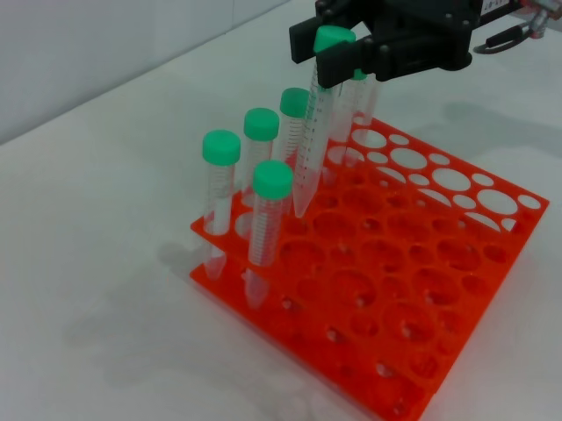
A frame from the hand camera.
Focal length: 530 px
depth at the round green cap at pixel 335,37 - 11.2 in
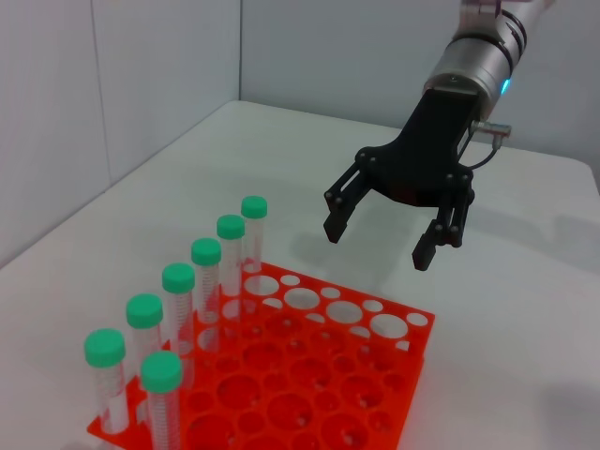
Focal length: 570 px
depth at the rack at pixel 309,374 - 16.0 in
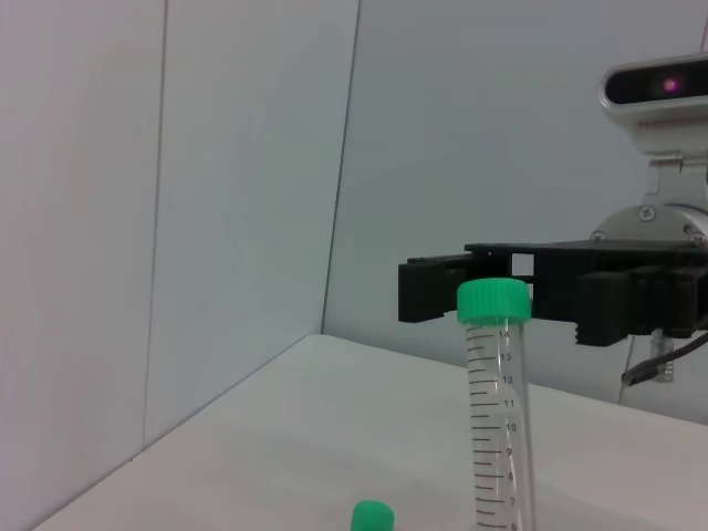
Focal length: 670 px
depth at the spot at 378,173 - 34.7 in
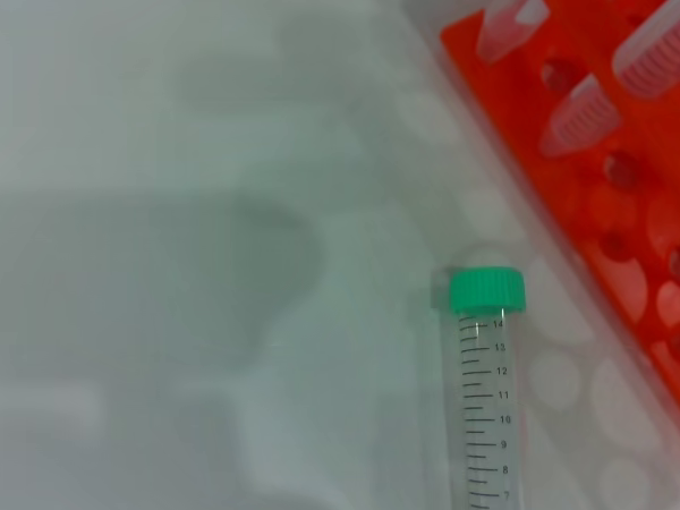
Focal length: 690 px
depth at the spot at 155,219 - 7.2 in
